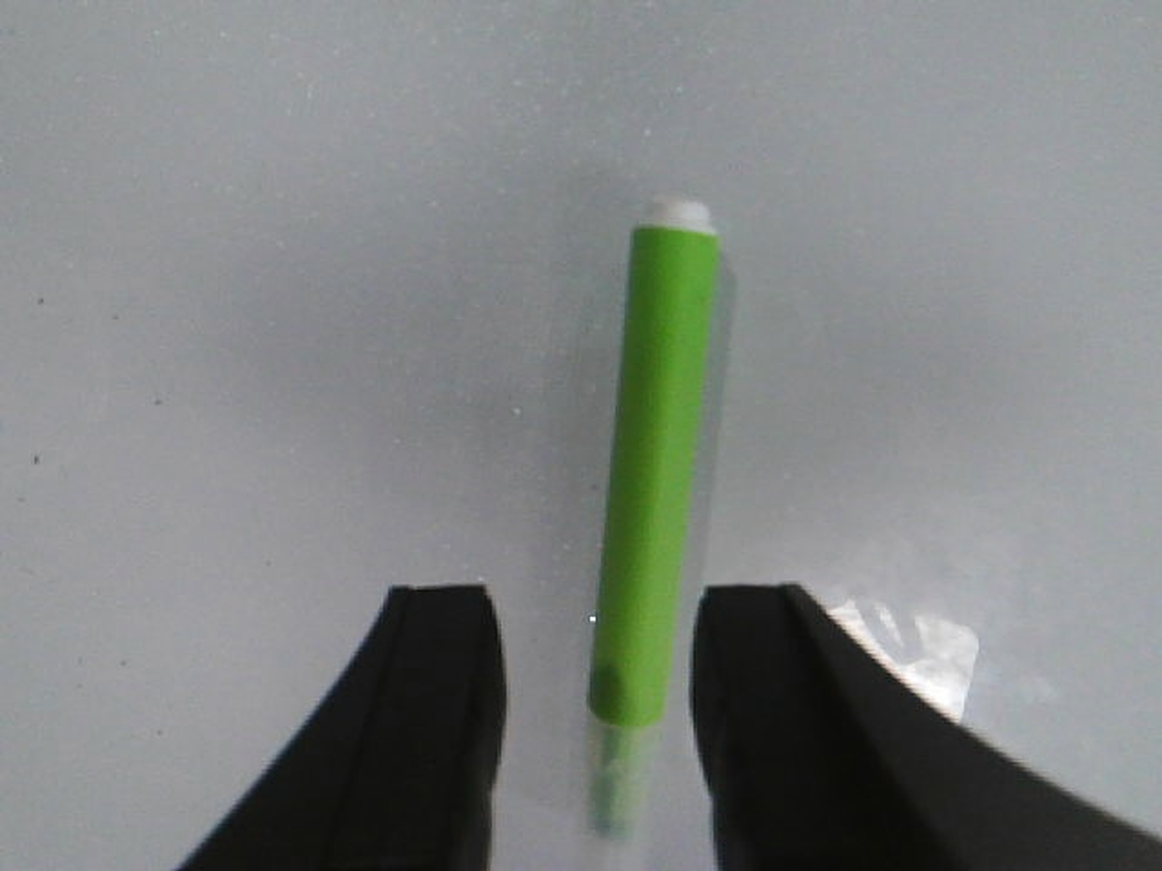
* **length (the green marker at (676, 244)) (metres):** 0.101
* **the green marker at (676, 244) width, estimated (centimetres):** 1.5
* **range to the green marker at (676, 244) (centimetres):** 15.7
